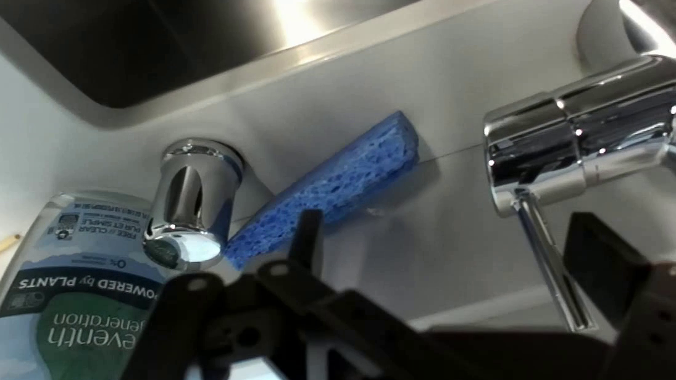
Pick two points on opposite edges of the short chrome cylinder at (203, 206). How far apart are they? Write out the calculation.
Real size ≈ 4.0 cm
Edges: (155, 196), (231, 213)
Size in the image = √((231 - 155)² + (213 - 196)²) = 78 px
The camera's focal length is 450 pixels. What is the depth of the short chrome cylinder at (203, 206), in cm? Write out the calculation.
Distance = focal length · real size / size in the image = 450 · 4.0 / 78 = 23.1 cm
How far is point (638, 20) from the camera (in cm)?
20.8
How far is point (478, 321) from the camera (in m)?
0.237
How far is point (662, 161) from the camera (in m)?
0.190
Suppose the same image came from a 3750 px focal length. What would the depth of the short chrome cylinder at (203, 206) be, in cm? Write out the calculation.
Distance = focal length · real size / size in the image = 3750 · 4.0 / 78 = 192.3 cm
